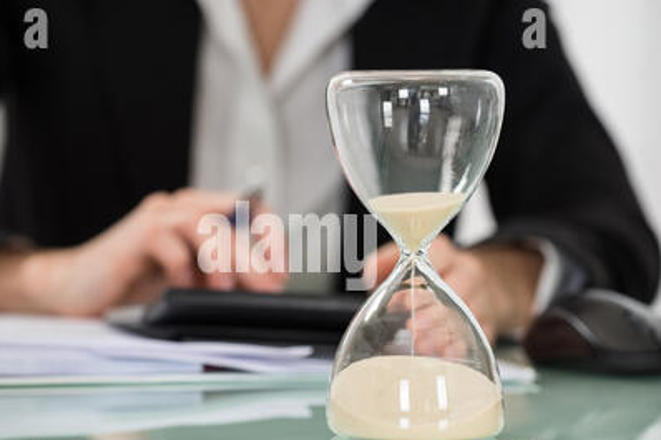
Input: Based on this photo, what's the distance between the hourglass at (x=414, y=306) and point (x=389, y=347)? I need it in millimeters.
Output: 20 mm
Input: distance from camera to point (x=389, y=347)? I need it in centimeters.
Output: 62.2 cm
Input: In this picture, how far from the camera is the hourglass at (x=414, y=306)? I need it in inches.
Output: 24.6 in
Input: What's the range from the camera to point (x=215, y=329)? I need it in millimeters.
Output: 784 mm
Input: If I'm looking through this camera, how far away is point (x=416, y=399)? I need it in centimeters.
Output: 61.0 cm
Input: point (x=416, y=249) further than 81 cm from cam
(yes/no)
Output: no
